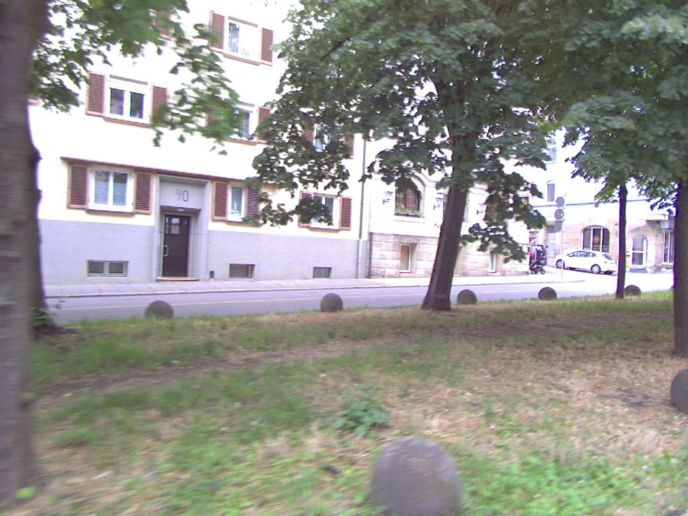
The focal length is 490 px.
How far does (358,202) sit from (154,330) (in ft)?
52.3

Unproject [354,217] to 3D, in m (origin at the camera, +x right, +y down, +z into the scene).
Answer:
(0.44, -1.72, 21.47)

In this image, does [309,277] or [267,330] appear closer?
[267,330]

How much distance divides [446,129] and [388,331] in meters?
2.79

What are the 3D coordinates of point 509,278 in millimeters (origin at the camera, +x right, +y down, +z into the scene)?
(7918, 933, 23616)

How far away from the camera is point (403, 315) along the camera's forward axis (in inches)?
337

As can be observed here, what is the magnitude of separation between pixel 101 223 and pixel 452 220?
1199 cm

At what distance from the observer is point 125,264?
1640 centimetres

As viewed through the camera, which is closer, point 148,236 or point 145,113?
point 145,113

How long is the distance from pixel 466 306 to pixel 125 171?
1247cm

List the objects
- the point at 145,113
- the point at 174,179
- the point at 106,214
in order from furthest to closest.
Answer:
the point at 174,179 > the point at 106,214 > the point at 145,113

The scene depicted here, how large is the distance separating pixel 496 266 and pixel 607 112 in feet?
77.1

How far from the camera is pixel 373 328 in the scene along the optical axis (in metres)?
7.15

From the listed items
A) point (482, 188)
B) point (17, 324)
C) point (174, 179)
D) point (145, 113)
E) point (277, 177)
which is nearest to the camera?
point (145, 113)

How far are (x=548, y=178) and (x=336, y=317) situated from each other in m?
37.4

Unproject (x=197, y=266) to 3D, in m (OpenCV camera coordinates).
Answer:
(-5.48, 0.30, 17.87)

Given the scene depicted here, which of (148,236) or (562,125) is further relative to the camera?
(148,236)

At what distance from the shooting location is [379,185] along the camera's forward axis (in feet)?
72.9

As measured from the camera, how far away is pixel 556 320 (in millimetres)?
8837

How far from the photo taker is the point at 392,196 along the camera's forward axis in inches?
893

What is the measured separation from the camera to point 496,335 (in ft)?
22.5

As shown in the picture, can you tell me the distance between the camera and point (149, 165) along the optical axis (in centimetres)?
1654

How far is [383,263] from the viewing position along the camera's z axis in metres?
22.4
